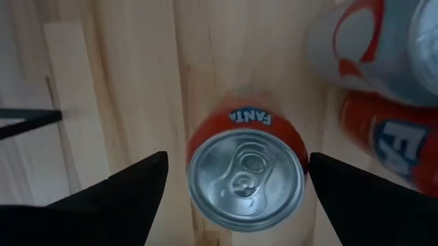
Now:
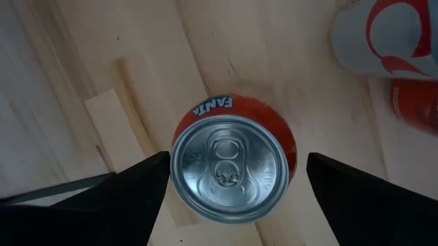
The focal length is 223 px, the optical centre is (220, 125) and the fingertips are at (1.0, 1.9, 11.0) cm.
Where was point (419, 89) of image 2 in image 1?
[364, 104]
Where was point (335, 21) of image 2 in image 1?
[315, 25]
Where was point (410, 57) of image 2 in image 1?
[359, 62]
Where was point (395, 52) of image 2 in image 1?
[350, 56]
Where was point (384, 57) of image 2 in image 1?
[341, 60]
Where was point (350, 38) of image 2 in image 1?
[320, 41]
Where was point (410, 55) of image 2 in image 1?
[359, 59]
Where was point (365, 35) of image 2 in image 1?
[332, 38]
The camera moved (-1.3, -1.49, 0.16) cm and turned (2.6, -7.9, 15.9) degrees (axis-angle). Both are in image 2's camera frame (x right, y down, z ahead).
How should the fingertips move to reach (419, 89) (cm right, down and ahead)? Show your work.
In image 1: (364, 104)
Lens distortion: small
With the camera's turn undone = (364, 104) rotated by (-2.6, 7.9, -15.9) degrees = (399, 66)
Disparity in y = 66 − 89 = -23 px
Pixels from centre = 66 − 125 = -59 px
Depth = (focal length × move down − pixels from centre × move ahead) / disparity = (223 × (-1.49) − (-59) × 0.16) / (-23) = (-332.27 − (-9.44)) / (-23) = -322.83 / (-23) = 14.0 cm
Right of the camera ≈ 12.7 cm
Down from the camera ≈ -2.3 cm
Offset = (right, down, depth) − fingertips = (12.7, -2.3, 14.0) − (1.0, 1.9, 11.0) = (11.7, -4.2, 3.0) cm
Would the fingertips close on that exact spot? no
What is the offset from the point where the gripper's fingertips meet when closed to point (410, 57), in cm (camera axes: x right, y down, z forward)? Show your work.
In image 1: (359, 62)
Lens distortion: small
With the camera's turn undone = (359, 62) rotated by (-2.6, 7.9, -15.9) degrees = (379, 24)
Disparity in y = 24 − 57 = -33 px
Pixels from centre = 24 − 125 = -101 px
Depth = (focal length × move down − pixels from centre × move ahead) / disparity = (223 × (-1.49) − (-101) × 0.16) / (-33) = (-332.27 − (-16.16)) / (-33) = -316.11 / (-33) = 9.6 cm
Right of the camera = (x − centre x) × depth / focal length = (410 − 220) × 9.6 / 223 = 8.2 cm
Down from the camera = (y − centre y) × depth / focal length = (57 − 125) × 9.6 / 223 = -2.9 cm
Offset = (right, down, depth) − fingertips = (8.2, -2.9, 9.6) − (1.0, 1.9, 11.0) = (7.2, -4.8, -1.4) cm
Would the fingertips close on that exact spot? no
